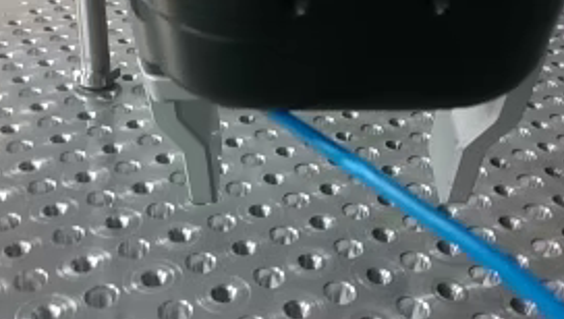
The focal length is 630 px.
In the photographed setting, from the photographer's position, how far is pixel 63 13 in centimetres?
34.4

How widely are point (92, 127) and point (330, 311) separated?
12.5 centimetres

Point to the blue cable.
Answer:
[415,204]

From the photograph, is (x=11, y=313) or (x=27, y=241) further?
(x=27, y=241)

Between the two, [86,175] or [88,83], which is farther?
[88,83]

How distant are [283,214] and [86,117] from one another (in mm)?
98

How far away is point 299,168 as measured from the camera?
0.229 m

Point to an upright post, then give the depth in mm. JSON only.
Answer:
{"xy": [90, 3], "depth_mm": 252}

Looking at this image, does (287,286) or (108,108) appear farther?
(108,108)

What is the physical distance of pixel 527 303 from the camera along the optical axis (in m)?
0.176

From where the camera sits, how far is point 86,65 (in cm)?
26.5

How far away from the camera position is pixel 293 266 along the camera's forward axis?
180 millimetres

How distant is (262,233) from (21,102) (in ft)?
0.404

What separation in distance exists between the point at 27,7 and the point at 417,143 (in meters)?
0.231

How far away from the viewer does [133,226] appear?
19.1 centimetres

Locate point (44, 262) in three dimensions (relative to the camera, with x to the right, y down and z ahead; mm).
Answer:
(-65, 28, 174)

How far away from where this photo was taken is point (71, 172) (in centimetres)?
21.2

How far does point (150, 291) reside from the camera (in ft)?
0.550

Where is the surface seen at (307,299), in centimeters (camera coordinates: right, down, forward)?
(0.7, 3.8, 16.9)
